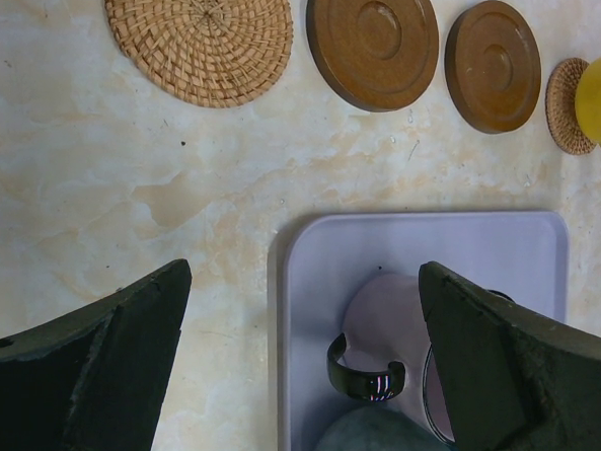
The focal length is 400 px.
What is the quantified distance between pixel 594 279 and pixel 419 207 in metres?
0.27

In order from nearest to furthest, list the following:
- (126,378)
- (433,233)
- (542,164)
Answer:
(126,378) < (433,233) < (542,164)

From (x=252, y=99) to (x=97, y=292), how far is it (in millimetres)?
139

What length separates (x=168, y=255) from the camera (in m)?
0.22

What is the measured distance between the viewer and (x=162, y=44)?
212 mm

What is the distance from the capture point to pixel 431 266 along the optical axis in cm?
13.8

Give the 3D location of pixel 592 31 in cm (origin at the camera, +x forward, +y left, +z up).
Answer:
(40.8, -30.7, 20.3)

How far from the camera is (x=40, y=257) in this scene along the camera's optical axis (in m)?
0.20

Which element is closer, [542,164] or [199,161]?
[199,161]

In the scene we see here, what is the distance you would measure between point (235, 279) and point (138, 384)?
0.14 meters

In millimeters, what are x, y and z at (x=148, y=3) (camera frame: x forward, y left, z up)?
(207, 81, 118)

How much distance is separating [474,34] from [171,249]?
11.27 inches

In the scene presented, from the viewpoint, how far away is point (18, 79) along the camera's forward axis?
18.8cm

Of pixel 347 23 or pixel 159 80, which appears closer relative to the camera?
pixel 159 80

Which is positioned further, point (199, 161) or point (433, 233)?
point (433, 233)

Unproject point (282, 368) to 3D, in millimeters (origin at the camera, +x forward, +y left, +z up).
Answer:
(255, 12, -92)

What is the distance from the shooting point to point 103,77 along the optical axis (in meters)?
0.20

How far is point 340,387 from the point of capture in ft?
0.67

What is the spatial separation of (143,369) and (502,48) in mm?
364

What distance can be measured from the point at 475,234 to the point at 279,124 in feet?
0.65

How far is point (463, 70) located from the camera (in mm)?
311

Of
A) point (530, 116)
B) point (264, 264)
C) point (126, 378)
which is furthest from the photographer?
point (530, 116)

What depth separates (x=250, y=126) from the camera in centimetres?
24.2
